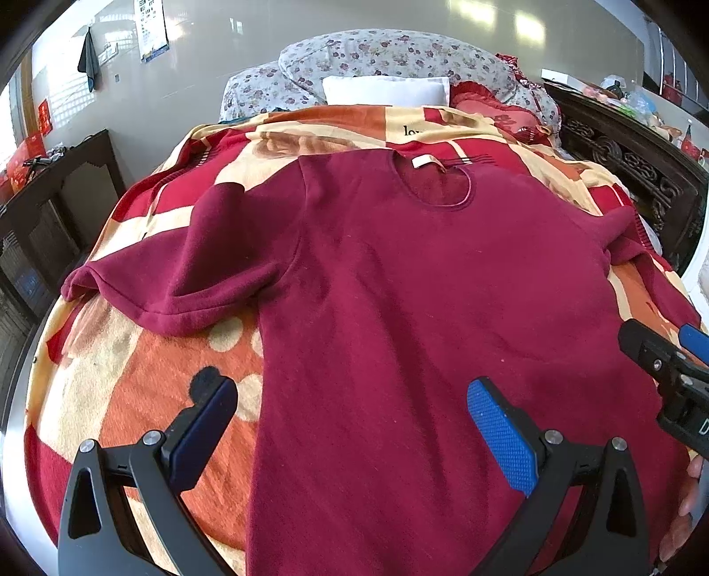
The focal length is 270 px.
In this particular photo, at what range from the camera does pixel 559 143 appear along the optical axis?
77.3cm

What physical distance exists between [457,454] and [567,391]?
0.308 feet

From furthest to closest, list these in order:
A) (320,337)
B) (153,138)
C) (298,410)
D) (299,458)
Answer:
(153,138)
(320,337)
(298,410)
(299,458)

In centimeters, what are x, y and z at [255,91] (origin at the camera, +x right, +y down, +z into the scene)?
(-33.6, -71.3, 69.2)

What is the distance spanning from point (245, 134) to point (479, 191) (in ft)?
1.267

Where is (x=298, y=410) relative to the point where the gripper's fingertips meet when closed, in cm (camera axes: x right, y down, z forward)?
(-3.4, 3.5, 2.5)

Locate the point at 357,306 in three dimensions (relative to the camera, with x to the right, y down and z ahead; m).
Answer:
(0.004, 0.006, 0.202)

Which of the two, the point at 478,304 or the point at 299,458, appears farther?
the point at 478,304

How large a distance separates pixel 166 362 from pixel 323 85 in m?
0.902

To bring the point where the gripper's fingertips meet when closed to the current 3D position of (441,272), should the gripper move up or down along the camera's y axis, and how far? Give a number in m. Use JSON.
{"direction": "up", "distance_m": 0.056}

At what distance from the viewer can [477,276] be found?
0.216 metres

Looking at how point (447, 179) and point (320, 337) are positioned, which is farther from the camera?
point (447, 179)

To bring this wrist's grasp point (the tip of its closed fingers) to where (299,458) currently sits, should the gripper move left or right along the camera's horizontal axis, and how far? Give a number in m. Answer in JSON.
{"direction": "left", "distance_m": 0.030}

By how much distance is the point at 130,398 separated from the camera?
15.4cm

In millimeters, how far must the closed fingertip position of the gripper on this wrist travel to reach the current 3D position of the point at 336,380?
43

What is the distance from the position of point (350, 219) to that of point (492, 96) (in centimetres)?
92.8

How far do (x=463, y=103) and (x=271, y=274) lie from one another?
0.905 meters

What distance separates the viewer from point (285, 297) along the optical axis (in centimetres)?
21.4

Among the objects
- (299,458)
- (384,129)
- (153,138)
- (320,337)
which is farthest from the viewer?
(153,138)

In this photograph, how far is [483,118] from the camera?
2.152ft

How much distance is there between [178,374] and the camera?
177mm

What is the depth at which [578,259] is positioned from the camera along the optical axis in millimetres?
199

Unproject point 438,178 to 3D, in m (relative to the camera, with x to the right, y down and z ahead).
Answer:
(0.097, -0.137, 0.280)

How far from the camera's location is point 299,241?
24.9 cm

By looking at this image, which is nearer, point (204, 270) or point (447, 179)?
point (204, 270)

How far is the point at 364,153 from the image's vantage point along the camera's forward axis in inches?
11.59

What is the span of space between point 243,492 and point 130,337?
172mm
